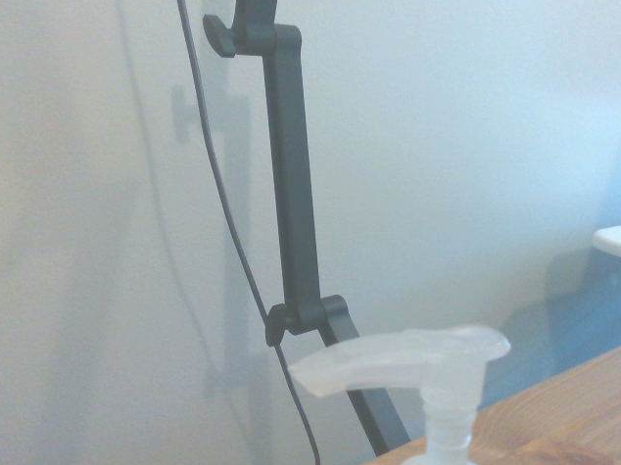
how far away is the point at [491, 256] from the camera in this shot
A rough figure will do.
Depth: 34 in.
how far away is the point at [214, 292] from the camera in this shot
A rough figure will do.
Depth: 25 in.
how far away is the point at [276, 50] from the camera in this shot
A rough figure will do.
Depth: 17 in.
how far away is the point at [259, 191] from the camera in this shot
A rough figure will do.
Depth: 25 in.
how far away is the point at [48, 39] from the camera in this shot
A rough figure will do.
Depth: 20 in.
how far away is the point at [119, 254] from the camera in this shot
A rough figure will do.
Depth: 23 in.
